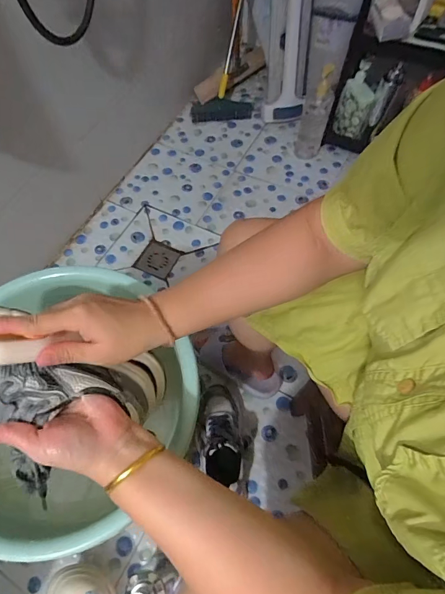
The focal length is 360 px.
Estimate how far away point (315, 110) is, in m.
0.98
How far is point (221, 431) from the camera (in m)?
0.68
